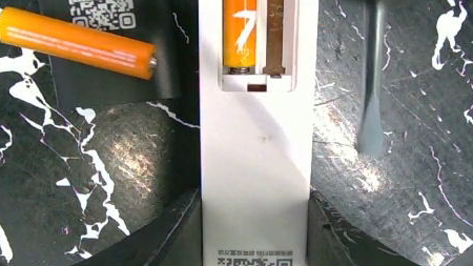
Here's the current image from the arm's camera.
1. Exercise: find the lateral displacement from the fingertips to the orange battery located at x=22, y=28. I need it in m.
Left by 0.066 meters
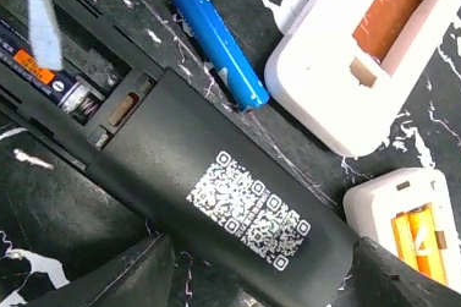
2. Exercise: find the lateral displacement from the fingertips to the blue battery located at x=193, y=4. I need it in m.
Left by 0.020 meters
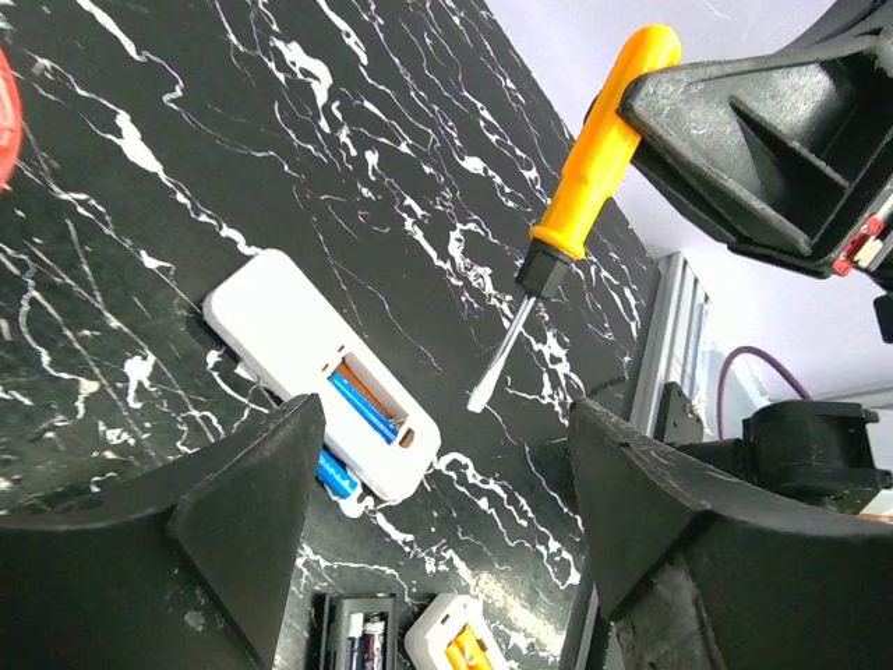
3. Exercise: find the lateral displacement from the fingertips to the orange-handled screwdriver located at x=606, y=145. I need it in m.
Right by 0.050 meters
